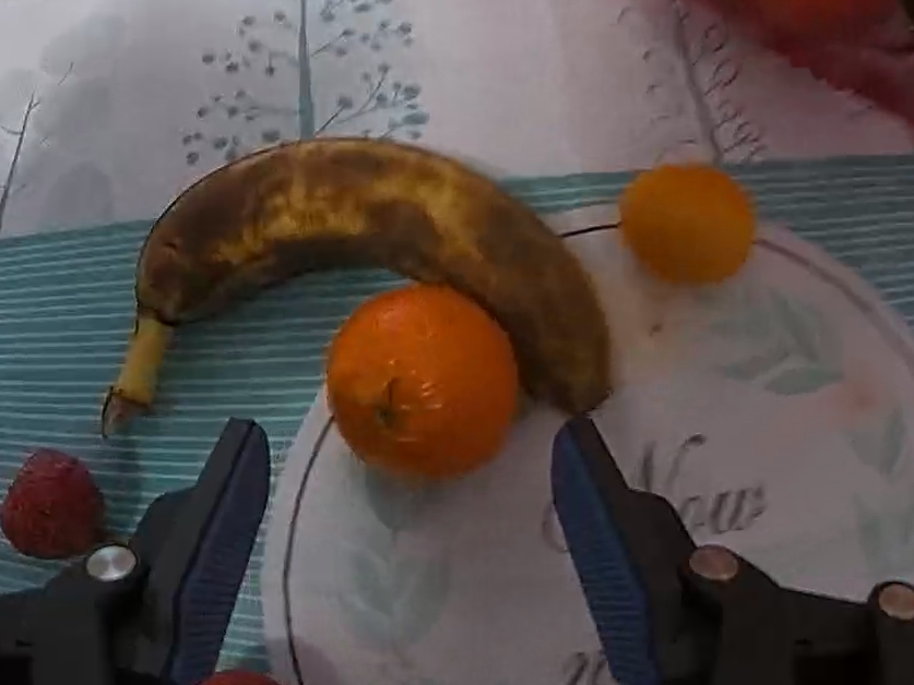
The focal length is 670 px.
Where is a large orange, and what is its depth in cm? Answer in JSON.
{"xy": [419, 383], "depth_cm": 13.6}
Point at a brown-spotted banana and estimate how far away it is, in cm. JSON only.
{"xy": [365, 208], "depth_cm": 16.7}
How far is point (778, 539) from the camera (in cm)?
14.3
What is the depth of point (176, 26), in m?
0.246
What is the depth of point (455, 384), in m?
0.136
